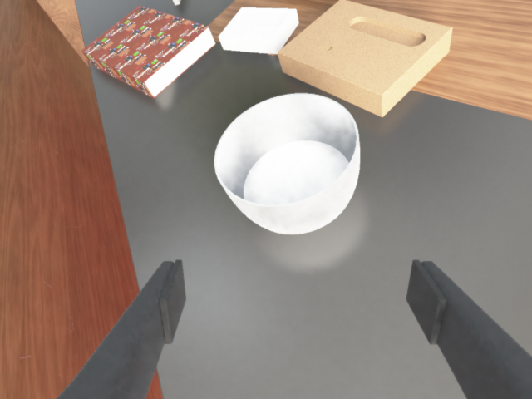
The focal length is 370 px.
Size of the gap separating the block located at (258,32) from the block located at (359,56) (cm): 3.9 centimeters
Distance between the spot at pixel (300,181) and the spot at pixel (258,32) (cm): 29.6 centimeters
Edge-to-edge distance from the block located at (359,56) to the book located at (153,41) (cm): 16.7 centimeters
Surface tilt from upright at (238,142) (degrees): 4 degrees
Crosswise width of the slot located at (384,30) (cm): 2.9 centimeters
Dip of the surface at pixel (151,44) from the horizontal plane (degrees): 0 degrees
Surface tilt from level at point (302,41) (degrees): 0 degrees
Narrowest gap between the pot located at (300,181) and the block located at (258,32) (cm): 18.7 centimeters
